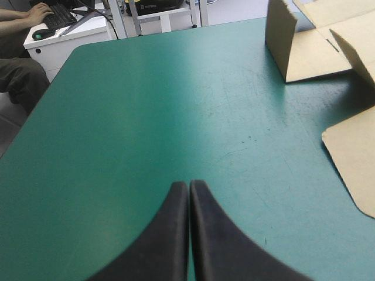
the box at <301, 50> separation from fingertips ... 0.437 m
